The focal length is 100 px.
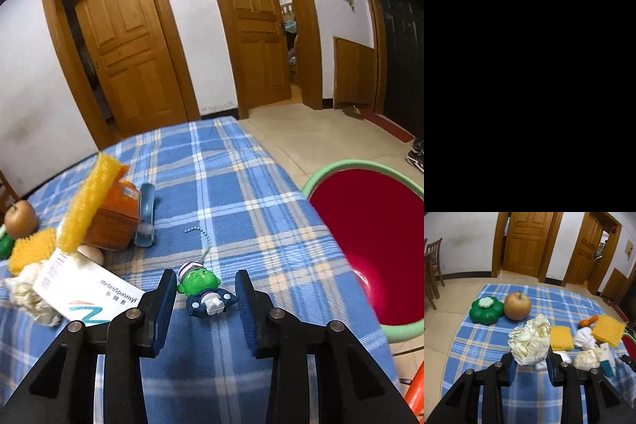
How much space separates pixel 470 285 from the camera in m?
1.392

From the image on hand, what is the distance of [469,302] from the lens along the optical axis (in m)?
1.106

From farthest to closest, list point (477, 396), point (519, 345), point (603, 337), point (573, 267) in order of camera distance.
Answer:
point (573, 267) > point (603, 337) > point (519, 345) > point (477, 396)

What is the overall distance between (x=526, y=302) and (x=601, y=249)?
148.93 inches

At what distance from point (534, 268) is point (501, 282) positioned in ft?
2.361

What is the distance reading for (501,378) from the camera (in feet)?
0.205

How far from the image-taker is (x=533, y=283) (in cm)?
171.7

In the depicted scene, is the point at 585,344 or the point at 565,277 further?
the point at 565,277

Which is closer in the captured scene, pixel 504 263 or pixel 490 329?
pixel 490 329

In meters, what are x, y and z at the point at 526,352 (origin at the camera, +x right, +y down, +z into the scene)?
(-0.004, 0.032, 0.088)

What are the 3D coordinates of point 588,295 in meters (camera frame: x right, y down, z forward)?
(1.292, -0.502, 1.903)

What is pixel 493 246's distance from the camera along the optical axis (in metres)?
1.239

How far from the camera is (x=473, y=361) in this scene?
0.153 meters

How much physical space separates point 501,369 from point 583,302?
1.378 feet

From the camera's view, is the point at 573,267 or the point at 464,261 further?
the point at 573,267

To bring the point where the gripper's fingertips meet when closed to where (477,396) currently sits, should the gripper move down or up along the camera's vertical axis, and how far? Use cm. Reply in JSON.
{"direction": "down", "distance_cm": 1.9}

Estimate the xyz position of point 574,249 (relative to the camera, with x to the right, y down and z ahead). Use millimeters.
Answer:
(772, -1214, 1325)

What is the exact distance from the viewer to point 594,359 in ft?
0.468

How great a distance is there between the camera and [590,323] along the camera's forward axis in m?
0.254

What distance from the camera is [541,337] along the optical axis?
9.9 centimetres

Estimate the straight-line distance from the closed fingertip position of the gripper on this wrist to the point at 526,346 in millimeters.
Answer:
40

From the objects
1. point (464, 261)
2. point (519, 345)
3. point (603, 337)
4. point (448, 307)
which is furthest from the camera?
point (464, 261)

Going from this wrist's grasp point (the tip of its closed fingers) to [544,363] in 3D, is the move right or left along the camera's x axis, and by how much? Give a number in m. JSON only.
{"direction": "right", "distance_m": 0.023}

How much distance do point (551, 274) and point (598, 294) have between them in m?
1.382

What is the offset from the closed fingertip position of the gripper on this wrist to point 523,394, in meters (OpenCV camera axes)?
(-0.016, 0.088, 0.001)

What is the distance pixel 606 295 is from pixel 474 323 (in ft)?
9.309

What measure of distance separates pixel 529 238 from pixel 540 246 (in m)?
0.269
